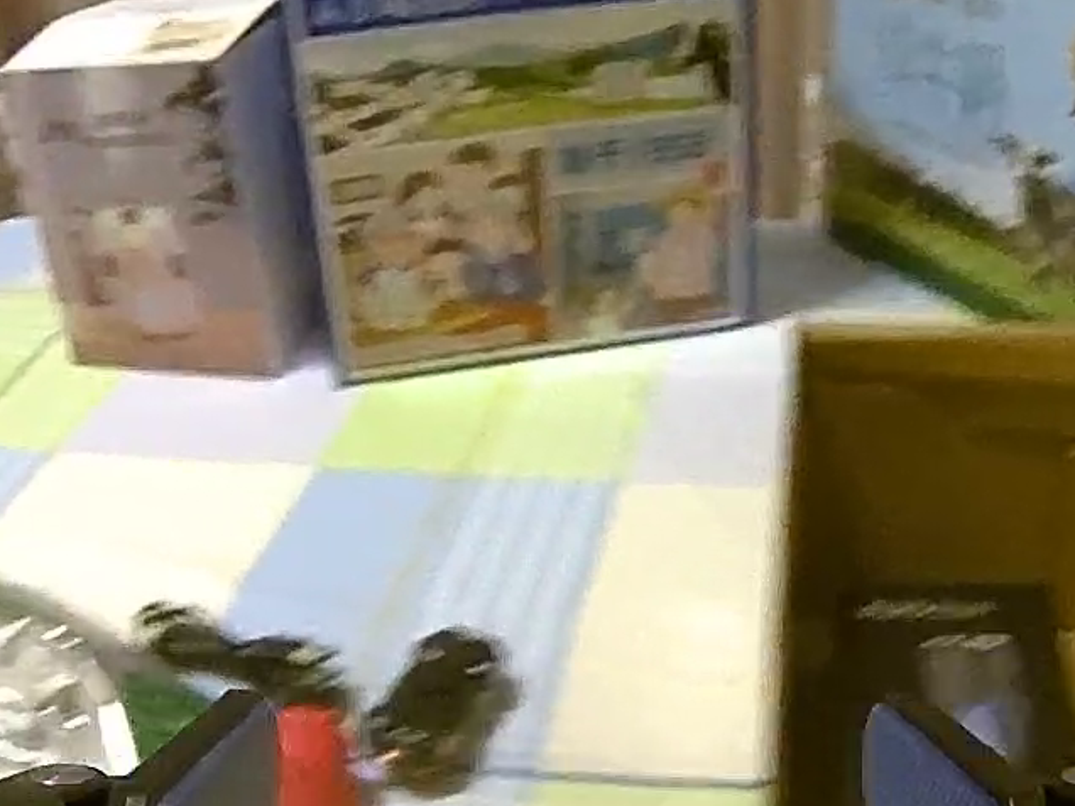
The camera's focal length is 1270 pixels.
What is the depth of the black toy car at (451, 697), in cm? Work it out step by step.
Physical size ≈ 6.2 cm
Opposite edges: (392, 782), (492, 641)
Apparent size = √((492 − 392)² + (782 − 641)²) = 173 px
Depth = focal length × physical size / apparent size = 1270 × 6.2 / 173 = 45.5 cm
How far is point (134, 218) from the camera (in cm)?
61.9
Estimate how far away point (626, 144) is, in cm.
60.7
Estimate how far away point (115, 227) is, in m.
0.623
